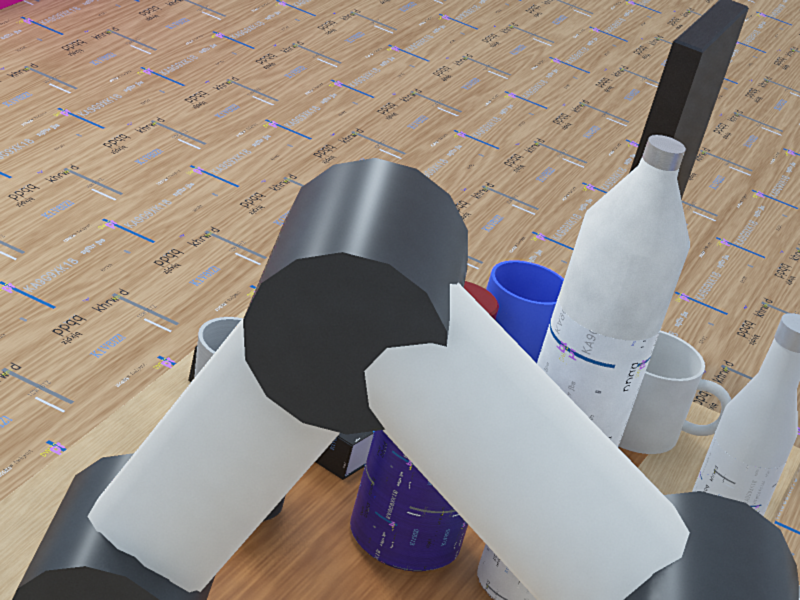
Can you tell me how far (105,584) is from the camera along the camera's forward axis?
96.6cm

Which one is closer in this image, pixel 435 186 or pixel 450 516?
pixel 435 186

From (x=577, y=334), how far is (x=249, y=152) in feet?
7.288

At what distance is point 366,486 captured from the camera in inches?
52.60

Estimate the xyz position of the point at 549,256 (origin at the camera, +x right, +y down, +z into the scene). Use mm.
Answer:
(297, -86, 3485)

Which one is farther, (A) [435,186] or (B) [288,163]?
(B) [288,163]

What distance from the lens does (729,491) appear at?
1.389 metres

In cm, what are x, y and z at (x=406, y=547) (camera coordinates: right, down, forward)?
(0.5, 18.8, 132.9)

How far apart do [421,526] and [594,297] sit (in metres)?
0.237

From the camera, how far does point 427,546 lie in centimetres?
133.0

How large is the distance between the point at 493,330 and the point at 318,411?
0.099 m

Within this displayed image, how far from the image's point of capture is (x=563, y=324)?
1433 mm

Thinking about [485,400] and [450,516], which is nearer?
[485,400]

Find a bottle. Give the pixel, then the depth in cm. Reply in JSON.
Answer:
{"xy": [757, 427], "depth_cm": 136.2}

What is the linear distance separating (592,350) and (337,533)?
10.02 inches

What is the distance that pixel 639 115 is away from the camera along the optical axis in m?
4.230

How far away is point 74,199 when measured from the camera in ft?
10.629

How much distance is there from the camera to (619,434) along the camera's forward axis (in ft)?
4.860
